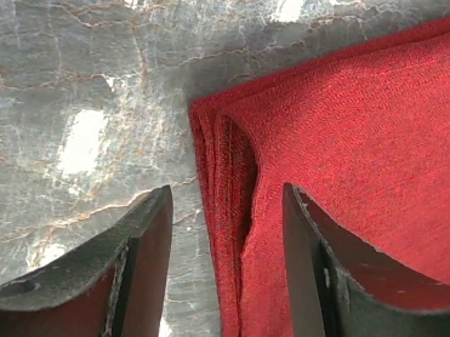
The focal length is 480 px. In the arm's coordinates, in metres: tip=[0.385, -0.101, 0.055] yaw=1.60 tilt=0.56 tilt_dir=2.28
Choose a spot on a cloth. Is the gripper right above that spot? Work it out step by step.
Cloth: pixel (425, 132)
Where the gripper would land: (175, 132)
Gap right in the picture ≈ 0.132 m
Gap up in the picture ≈ -0.032 m
Picture right, in the arm's axes = (cos(yaw), sin(yaw)) = (cos(1.60), sin(1.60)) = (-0.029, 1.000)
Picture up, in the arm's axes = (-sin(yaw), cos(yaw)) = (-1.000, -0.029)
Move = gap right × picture right + gap up × picture up = 0.132 × (-0.029, 1.000) + (-0.032) × (-1.000, -0.029) = (0.028, 0.133) m
New position = tip + move = (0.385, -0.101) + (0.028, 0.133) = (0.413, 0.032) m
Distance to move = √(0.028² + 0.133²) = 0.136 m
Lined up (within 0.02 m)? 0.136 ≥ 0.02, so no
